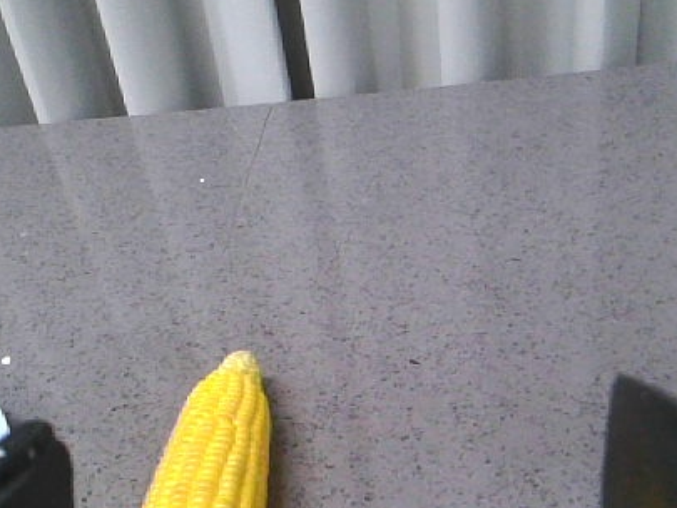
depth at the surface at <86, 208> ... 613 mm
the surface at <632, 328> → the surface at <86, 208> length ... 393 mm
closest between the surface at <540, 10> and the surface at <321, 426> ... the surface at <321, 426>
the surface at <164, 480> vs the surface at <134, 341> nearer ... the surface at <164, 480>
the surface at <632, 328> depth ... 428 mm
depth of the surface at <360, 393> ... 412 mm
